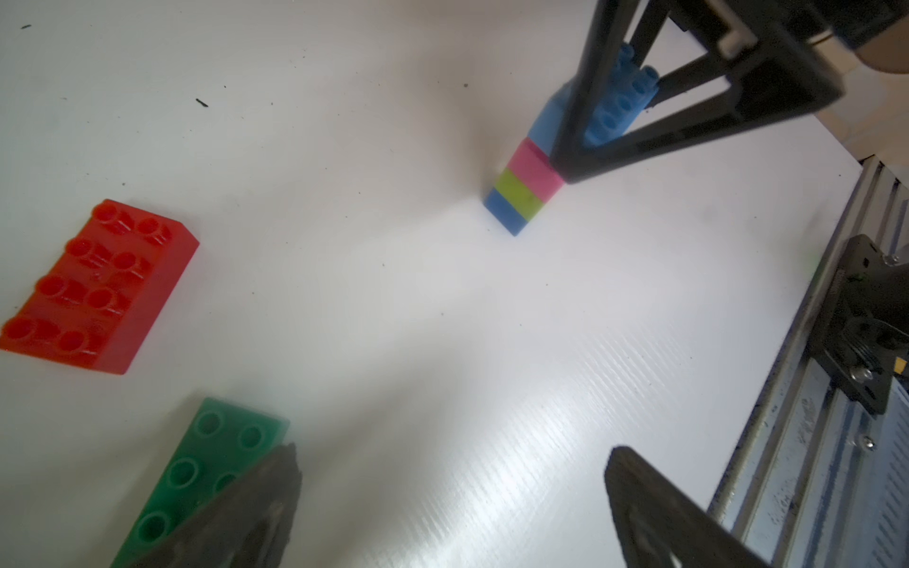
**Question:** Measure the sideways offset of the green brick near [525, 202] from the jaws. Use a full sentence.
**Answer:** In the left-right direction, the green brick near [525, 202] is displaced from the claw by 0.044 metres to the right.

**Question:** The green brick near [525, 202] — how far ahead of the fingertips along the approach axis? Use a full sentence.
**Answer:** The axial distance from the jaws to the green brick near [525, 202] is 0.129 metres.

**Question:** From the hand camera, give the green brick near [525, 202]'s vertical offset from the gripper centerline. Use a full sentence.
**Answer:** In the end effector frame, the vertical misalignment between the approach axis and the green brick near [525, 202] is 0.042 metres up.

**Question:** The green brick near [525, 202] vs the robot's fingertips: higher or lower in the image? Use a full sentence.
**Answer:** The green brick near [525, 202] is higher in the image.

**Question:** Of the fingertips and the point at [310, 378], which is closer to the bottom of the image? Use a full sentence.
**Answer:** The fingertips are closer to the bottom edge than the point at [310, 378].

